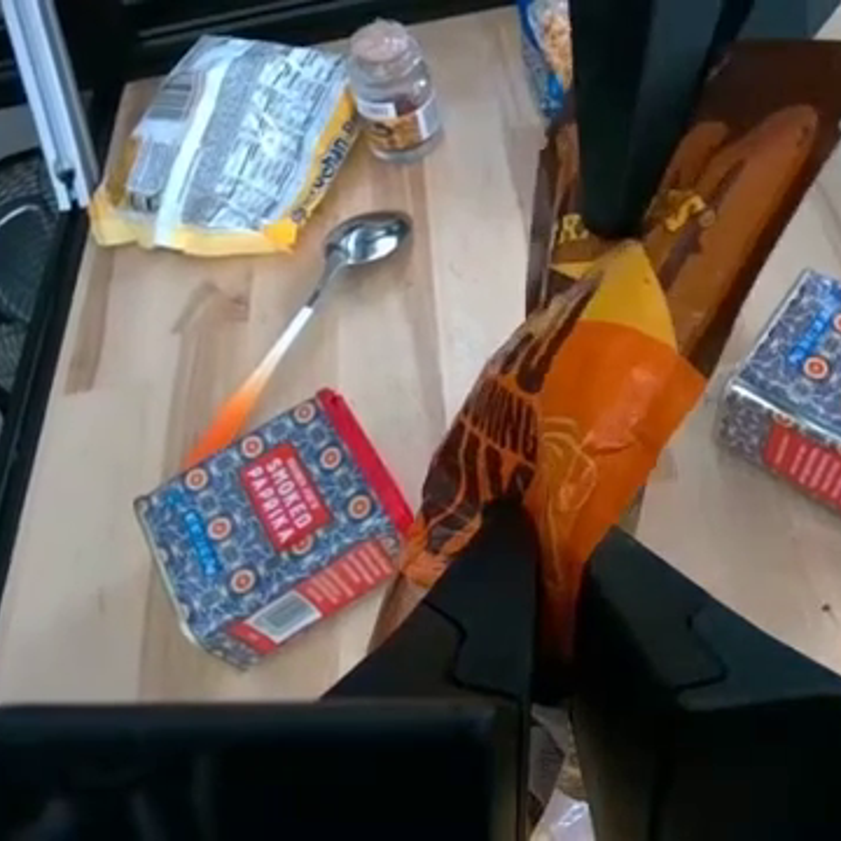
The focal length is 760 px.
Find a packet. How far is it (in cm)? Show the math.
Pixel: (237, 148)
Edges: (132, 137), (341, 161)
Size in pixels = √((341 - 132)² + (161 - 137)²) = 210 px
Actual size ≈ 10.6 cm
Distance = focal length × actual size / size in pixels = 760 × 10.6 / 210 = 38.4 cm
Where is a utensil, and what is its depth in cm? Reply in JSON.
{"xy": [365, 237], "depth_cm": 36.3}
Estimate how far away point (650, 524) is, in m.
0.28
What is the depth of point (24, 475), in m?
0.33
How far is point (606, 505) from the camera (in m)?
0.09
